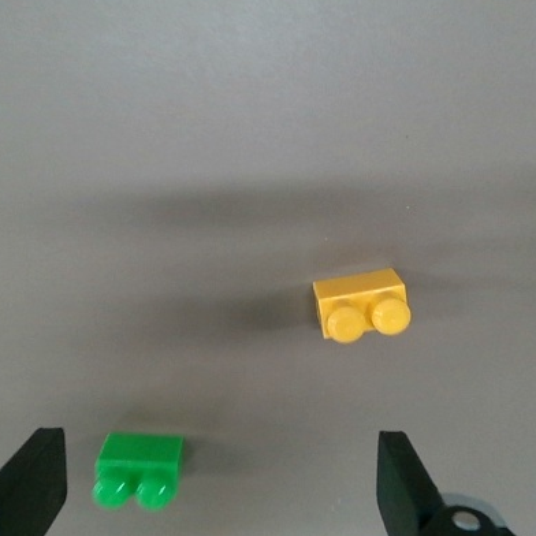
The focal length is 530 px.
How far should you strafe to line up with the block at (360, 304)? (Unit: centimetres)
right by 8.2cm
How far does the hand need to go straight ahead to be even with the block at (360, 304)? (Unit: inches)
roughly 8.3in
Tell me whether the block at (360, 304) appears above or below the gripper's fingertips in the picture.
above
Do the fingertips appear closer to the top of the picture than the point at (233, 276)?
no
